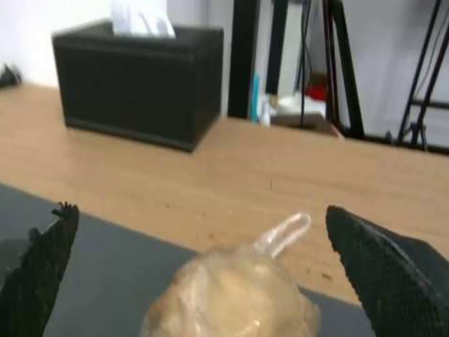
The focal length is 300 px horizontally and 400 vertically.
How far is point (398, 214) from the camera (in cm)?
26.1
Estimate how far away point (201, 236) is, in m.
0.25
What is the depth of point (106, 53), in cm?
37.2
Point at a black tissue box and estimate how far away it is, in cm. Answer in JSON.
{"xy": [137, 78], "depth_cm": 36.9}
